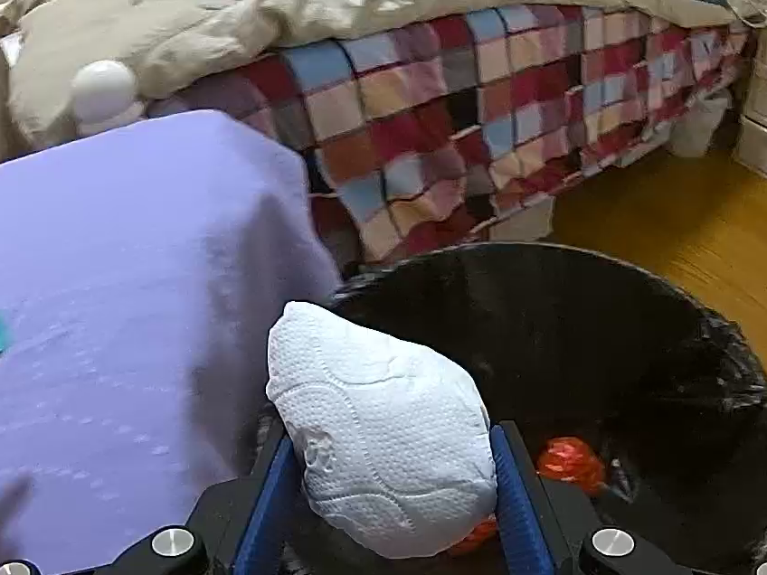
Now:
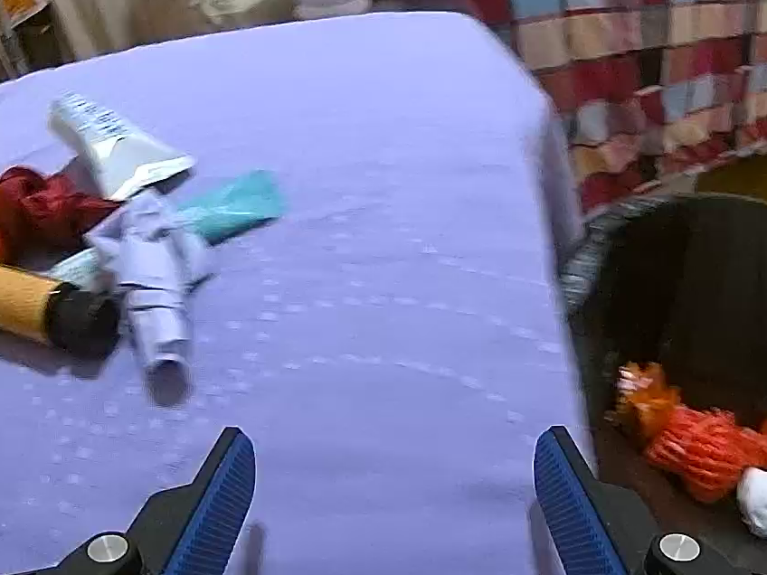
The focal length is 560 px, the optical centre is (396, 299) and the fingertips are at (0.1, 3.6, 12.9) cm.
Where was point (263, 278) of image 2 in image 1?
out of view
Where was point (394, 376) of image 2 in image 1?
[48, 482]
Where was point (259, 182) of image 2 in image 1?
out of view
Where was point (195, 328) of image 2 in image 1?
out of view
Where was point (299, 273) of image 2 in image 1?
[8, 399]
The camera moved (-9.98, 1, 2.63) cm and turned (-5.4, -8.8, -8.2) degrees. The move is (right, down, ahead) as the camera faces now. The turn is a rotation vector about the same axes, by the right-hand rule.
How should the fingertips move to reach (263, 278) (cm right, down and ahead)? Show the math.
Match in image 1: out of view, so can't triangulate
Depth by eye ~ 18.5 cm
Right of the camera = (x - centre x) * depth / focal length = (263 - 396) * 18.5 / 560 = -4.4 cm
Down from the camera = (y - centre y) * depth / focal length = (278 - 299) * 18.5 / 560 = -0.7 cm
Offset = (right, down, depth) - fingertips = (-4.4, -0.7, 18.5) - (0.1, 3.6, 12.9) = (-4.5, -4.3, 5.6) cm
Between the fingers? no
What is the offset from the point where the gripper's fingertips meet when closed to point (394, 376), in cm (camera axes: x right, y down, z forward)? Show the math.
Match in image 1: (48, 482)
Lens distortion: too large to triangulate
Depth by eye ~ 15.4 cm
Right of the camera = (x - centre x) * depth / focal length = (394 - 396) * 15.4 / 560 = -0.1 cm
Down from the camera = (y - centre y) * depth / focal length = (376 - 299) * 15.4 / 560 = 2.1 cm
Offset = (right, down, depth) - fingertips = (-0.1, 2.1, 15.4) - (0.1, 3.6, 12.9) = (-0.2, -1.5, 2.5) cm
Between the fingers? no
